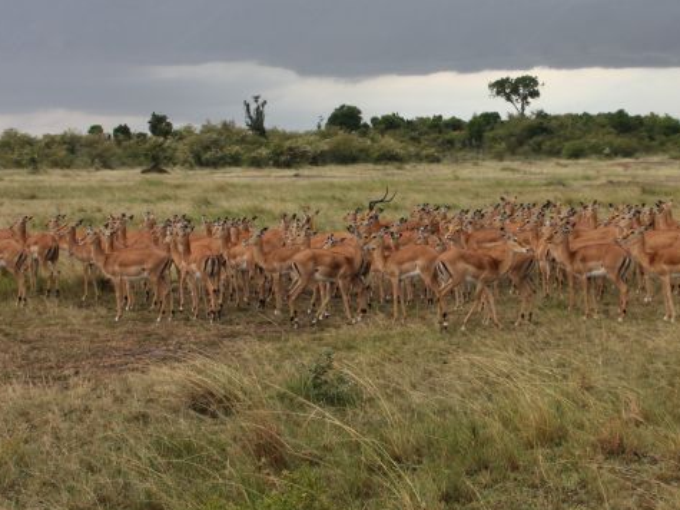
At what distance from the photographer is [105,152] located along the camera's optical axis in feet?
219

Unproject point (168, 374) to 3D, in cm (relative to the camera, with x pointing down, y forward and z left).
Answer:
(125, 986, 178)

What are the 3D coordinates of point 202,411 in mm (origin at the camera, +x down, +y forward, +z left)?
(1517, 9128, 1319)

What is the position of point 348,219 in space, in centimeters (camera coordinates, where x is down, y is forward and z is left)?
(-88, 2323, -23)

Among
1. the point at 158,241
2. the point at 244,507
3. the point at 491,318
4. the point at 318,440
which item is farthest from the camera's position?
the point at 158,241

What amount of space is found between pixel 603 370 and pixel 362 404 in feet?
8.59

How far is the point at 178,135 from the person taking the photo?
74.3 metres

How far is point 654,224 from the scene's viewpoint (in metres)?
18.8

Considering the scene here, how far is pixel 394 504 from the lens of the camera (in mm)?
6554

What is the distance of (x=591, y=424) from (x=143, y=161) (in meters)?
60.2

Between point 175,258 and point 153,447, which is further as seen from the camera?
point 175,258

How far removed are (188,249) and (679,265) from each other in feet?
25.4

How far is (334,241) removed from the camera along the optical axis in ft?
52.4

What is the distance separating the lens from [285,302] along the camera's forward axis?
15903 millimetres

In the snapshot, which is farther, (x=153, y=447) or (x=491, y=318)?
(x=491, y=318)

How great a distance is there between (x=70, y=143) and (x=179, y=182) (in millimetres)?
33298

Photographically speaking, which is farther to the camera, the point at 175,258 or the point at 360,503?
the point at 175,258

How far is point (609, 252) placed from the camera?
542 inches

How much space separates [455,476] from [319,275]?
7.29 meters

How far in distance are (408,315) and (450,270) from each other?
4.69 ft

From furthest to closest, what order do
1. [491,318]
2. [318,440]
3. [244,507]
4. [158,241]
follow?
[158,241] > [491,318] > [318,440] > [244,507]

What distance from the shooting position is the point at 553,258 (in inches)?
607

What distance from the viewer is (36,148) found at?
218 ft
